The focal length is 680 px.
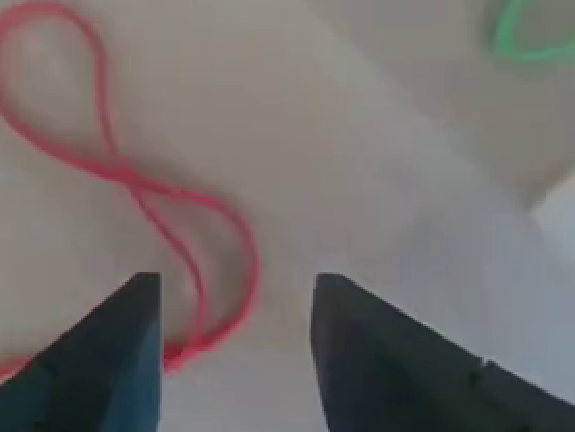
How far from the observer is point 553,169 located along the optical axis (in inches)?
5.53

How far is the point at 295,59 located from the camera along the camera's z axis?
133 mm

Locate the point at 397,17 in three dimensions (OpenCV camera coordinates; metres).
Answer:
(0.020, -0.038, 0.133)

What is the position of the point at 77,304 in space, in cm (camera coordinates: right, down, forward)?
(-4.5, 1.9, 14.1)

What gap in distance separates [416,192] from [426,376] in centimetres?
7.1

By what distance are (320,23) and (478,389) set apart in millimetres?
83

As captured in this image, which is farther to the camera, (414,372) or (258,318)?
(258,318)

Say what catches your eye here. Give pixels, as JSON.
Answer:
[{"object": "red band", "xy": [148, 206]}]

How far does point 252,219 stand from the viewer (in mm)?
139

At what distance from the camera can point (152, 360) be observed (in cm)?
8.4

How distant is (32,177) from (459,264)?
89 millimetres

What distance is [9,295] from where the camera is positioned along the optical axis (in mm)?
140

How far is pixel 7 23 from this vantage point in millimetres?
128

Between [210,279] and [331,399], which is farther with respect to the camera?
[210,279]

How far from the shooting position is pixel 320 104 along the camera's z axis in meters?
0.135

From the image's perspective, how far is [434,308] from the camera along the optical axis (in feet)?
0.476

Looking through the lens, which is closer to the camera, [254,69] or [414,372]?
[414,372]

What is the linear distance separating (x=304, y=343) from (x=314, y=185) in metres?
0.034
